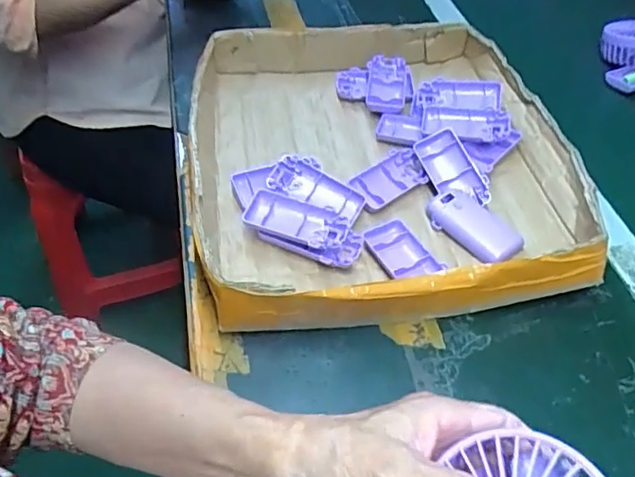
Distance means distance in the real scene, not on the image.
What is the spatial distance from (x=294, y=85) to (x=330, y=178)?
0.230 meters

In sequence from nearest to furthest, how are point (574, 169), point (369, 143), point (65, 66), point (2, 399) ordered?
point (2, 399), point (574, 169), point (369, 143), point (65, 66)

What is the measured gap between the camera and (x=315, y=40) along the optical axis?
28.34 inches

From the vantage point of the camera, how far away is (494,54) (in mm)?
698

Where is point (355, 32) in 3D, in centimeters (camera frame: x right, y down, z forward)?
(5.0, -27.1, 72.5)

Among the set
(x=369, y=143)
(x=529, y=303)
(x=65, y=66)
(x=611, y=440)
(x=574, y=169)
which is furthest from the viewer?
(x=65, y=66)

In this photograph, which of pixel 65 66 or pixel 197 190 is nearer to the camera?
pixel 197 190

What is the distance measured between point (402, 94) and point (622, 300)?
0.341 metres

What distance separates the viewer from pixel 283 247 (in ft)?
1.677

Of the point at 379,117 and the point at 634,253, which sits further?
the point at 379,117

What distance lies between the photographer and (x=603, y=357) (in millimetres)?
468

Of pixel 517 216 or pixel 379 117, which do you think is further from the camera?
pixel 379 117

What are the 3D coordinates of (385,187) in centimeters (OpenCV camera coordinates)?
(7.2, -5.4, 58.7)

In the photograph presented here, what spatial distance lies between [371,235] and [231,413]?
28.4 cm

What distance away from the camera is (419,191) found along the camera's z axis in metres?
0.583

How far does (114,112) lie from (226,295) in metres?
0.601

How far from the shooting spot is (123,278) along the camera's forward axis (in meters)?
1.267

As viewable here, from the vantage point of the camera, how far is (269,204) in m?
0.530

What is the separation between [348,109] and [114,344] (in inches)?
17.31

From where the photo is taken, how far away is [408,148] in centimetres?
61.0

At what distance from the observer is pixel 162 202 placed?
39.07 inches

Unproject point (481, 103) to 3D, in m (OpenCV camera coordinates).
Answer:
(0.200, -0.165, 0.672)

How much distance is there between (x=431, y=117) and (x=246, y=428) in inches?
18.77
